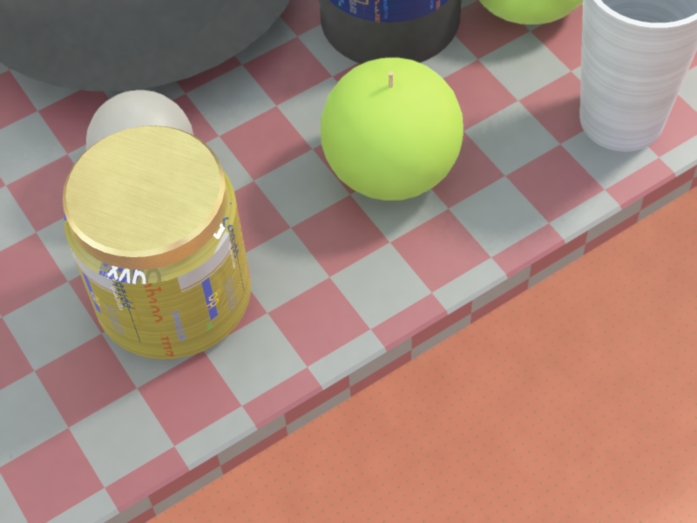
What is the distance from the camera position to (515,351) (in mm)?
1439

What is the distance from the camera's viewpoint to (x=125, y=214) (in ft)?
2.026

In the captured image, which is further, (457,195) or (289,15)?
(289,15)

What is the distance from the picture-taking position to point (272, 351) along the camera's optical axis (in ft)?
2.262

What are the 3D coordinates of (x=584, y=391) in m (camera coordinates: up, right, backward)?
(-0.141, 0.255, -1.409)

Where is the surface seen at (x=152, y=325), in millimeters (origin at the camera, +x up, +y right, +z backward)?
(-32, -98, -653)

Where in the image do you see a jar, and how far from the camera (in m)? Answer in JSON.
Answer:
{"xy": [158, 241], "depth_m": 0.608}

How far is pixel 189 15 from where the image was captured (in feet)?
2.686

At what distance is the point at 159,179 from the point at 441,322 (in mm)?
175

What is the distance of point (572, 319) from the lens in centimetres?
145.8

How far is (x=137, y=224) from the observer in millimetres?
614

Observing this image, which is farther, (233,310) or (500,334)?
(500,334)

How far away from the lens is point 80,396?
2.228 feet

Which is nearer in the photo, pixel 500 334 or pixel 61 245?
pixel 61 245

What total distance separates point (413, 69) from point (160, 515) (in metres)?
0.778

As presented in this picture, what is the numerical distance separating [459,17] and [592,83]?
123 mm

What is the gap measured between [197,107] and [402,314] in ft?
0.621

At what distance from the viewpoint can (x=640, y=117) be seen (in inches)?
28.42
